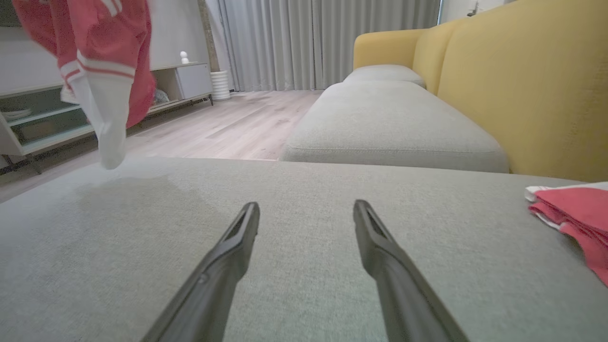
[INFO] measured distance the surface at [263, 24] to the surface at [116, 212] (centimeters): 392.9
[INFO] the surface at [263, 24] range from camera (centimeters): 336.4
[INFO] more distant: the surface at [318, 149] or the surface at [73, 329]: surface at [318, 149]
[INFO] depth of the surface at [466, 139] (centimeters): 54.3
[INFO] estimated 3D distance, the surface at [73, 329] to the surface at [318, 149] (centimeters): 51.0
